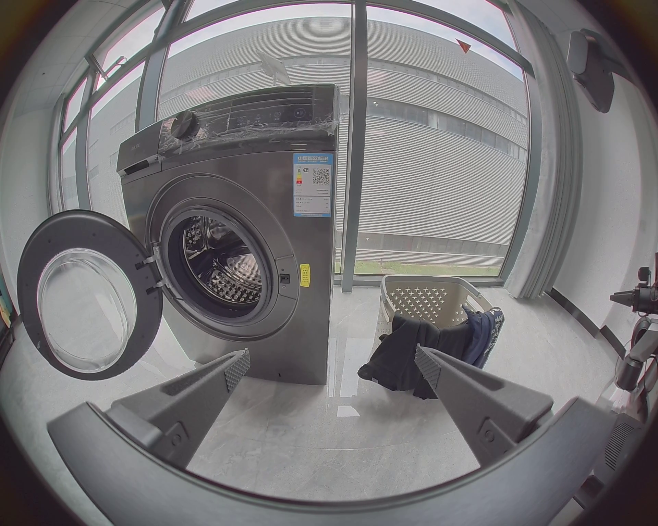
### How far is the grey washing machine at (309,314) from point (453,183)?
approx. 122.7 centimetres

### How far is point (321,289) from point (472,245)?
approx. 140.3 centimetres

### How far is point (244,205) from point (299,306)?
approx. 24.7 centimetres

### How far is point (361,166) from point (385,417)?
approx. 107.5 centimetres

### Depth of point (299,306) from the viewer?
approx. 40.0 centimetres

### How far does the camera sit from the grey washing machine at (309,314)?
approx. 40.9 centimetres

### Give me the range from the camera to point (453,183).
approx. 97.3 centimetres

